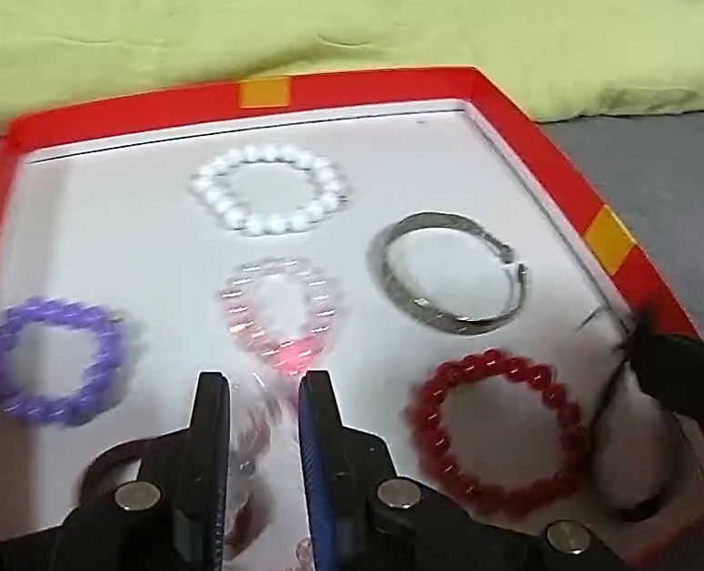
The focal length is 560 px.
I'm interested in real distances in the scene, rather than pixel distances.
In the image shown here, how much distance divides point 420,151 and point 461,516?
9.26 inches

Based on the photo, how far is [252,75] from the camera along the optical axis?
28.4 centimetres

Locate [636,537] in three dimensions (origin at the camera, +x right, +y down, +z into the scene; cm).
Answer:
(10.1, 8.7, 16.1)

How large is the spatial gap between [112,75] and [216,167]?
7.6cm

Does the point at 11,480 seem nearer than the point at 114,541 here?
No

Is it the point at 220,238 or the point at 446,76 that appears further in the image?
the point at 446,76

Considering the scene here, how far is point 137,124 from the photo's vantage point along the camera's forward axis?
0.881 ft

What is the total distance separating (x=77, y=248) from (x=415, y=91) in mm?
203

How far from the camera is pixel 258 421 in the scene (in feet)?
0.580

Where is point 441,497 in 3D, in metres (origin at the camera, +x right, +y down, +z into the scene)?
(0.015, 0.033, 0.083)

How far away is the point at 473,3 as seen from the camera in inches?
13.32

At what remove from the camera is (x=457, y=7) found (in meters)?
0.335

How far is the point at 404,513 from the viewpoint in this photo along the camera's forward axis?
0.079 meters

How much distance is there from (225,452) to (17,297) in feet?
0.497

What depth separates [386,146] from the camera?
11.36 inches

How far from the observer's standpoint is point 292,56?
0.289m

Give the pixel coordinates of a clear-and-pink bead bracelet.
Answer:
(256,532)

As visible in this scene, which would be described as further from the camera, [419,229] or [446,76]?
[446,76]
